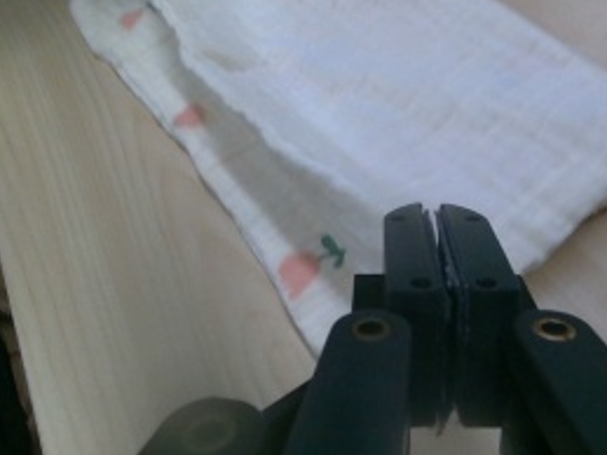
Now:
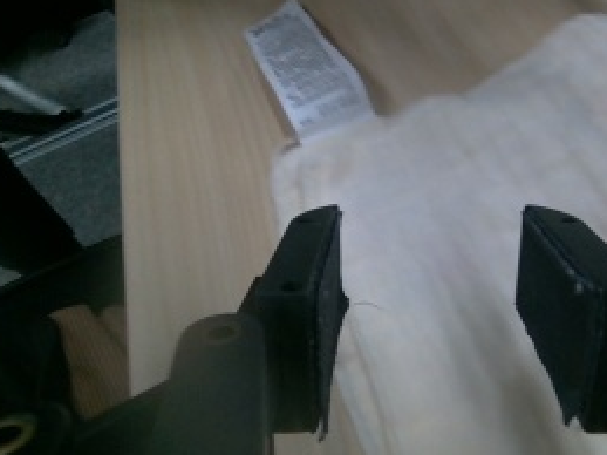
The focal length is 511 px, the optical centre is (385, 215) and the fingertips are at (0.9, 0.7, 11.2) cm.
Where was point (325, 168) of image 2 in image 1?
[113, 5]
